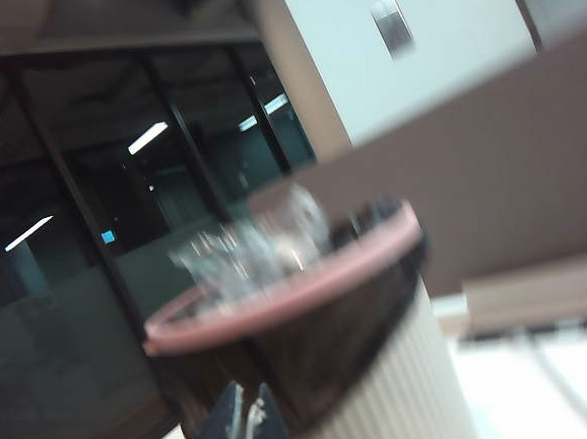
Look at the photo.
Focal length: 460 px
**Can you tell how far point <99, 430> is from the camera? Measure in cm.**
277 centimeters

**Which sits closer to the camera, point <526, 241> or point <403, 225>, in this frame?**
Point <403, 225>

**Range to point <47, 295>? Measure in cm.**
280 centimeters

